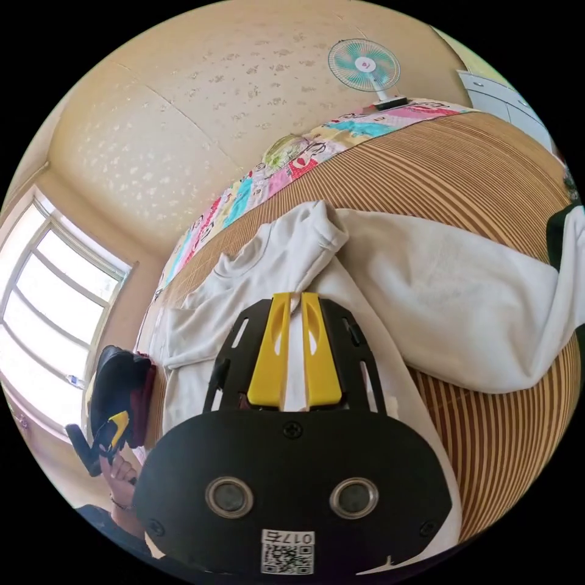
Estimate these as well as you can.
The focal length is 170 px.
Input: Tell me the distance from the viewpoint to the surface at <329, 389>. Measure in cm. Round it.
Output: 6 centimeters
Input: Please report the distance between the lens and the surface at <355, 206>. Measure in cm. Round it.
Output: 25 centimeters
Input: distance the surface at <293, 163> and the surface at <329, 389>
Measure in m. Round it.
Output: 0.84 meters
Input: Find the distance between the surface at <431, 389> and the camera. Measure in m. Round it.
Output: 0.10 meters
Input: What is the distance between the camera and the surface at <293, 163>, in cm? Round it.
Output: 62 centimeters
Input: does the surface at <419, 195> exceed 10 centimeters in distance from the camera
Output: yes
